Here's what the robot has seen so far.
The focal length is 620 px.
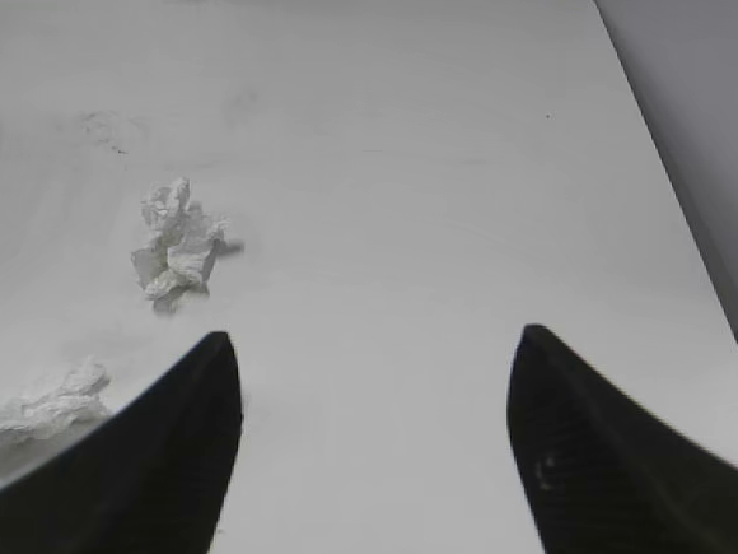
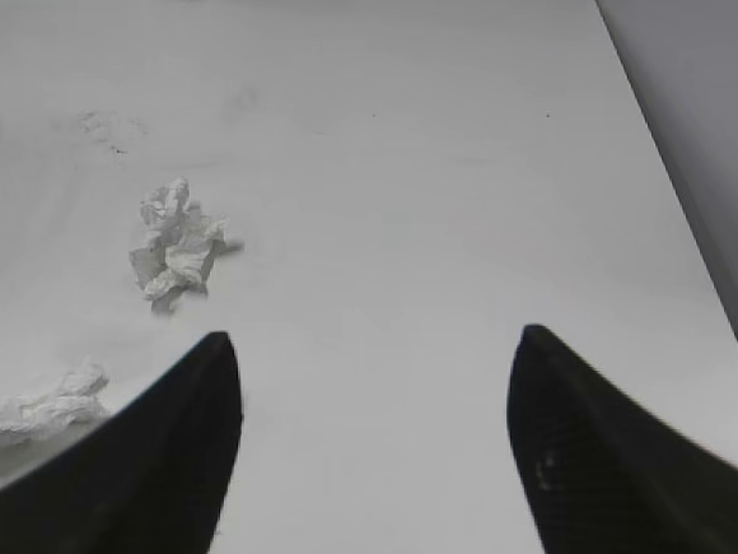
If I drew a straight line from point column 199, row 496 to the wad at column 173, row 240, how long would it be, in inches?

11 inches.

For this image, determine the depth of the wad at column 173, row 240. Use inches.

14 inches.

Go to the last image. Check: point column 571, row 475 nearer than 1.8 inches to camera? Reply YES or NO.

NO.

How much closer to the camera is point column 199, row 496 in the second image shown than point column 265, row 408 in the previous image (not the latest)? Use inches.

9 inches.

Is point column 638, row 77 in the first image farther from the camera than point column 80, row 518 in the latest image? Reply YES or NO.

YES.

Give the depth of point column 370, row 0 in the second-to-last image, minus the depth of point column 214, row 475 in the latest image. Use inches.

18 inches.

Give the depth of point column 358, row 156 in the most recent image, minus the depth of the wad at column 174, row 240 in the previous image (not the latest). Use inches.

3 inches.

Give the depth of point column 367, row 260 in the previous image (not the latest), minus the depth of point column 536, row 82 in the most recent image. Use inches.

-5 inches.

